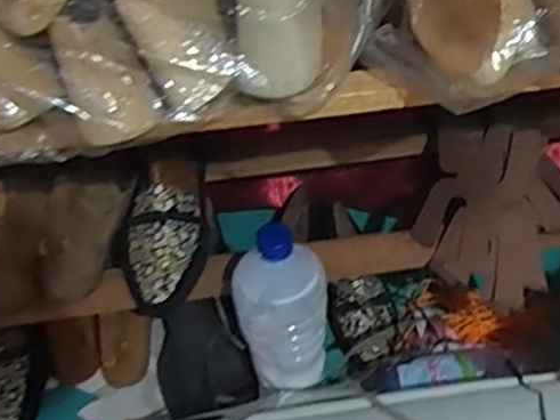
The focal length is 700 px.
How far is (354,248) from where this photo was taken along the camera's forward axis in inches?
29.54

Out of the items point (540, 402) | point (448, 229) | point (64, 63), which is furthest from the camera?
point (448, 229)

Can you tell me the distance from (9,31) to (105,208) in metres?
0.290

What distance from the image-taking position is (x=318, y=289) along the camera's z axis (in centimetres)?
65.0

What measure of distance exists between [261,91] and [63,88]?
13.2 cm

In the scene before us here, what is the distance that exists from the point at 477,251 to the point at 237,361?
1.001 feet

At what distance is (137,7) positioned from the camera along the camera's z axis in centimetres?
49.1

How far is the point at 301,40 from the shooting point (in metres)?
0.483

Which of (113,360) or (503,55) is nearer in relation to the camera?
(503,55)

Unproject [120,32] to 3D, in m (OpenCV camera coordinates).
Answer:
(-0.103, -0.118, 0.485)

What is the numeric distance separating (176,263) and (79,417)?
0.271 metres

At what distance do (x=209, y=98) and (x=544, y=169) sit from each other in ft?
1.419

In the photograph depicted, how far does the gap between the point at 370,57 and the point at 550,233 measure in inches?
12.60

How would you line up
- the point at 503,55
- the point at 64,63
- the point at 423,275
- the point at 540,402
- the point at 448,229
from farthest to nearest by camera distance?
1. the point at 423,275
2. the point at 448,229
3. the point at 540,402
4. the point at 64,63
5. the point at 503,55

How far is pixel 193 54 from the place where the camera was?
0.486 meters

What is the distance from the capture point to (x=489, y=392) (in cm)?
69.1

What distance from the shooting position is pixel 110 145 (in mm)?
512

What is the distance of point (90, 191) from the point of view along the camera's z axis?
747mm

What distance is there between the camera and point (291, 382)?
0.717m

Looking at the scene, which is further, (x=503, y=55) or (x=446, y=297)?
(x=446, y=297)

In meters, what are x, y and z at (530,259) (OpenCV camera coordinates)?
(0.267, 0.054, 0.718)

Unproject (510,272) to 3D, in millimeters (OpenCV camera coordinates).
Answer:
(245, 67, 719)

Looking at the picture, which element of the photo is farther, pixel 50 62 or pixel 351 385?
pixel 351 385
